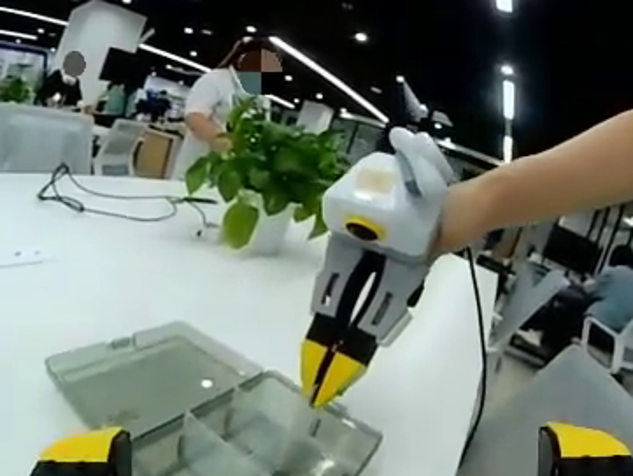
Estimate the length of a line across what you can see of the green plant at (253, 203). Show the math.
Physical span ≈ 27.5 cm
Endpoints: (232, 247), (294, 125)
Span in the image = √((294 - 232)² + (247 - 125)²) = 137 px
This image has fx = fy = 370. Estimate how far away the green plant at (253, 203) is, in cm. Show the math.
Depth = focal length · physical span / span in the image = 370 · 27.5 / 137 = 74.3 cm
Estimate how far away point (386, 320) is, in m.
0.259
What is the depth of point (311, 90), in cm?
523.4
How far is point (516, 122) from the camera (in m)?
4.437
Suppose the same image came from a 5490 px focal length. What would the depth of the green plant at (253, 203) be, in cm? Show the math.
Depth = focal length · physical span / span in the image = 5490 · 27.5 / 137 = 1102.0 cm
